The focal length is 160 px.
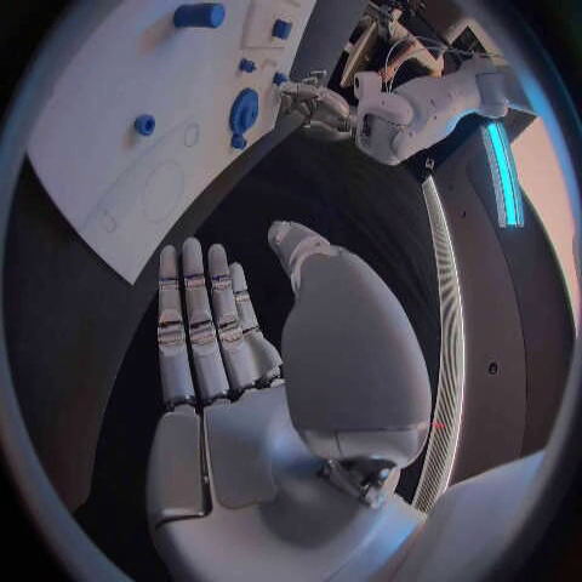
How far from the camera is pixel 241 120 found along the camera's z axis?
190 mm

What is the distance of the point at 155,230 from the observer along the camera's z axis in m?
0.169

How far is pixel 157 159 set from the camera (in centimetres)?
11.5

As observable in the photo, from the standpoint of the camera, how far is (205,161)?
19.5 cm

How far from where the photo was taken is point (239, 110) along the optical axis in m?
0.173

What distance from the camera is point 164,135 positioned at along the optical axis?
105 mm

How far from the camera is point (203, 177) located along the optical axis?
0.698 feet

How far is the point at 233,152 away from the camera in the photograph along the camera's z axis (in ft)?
0.820
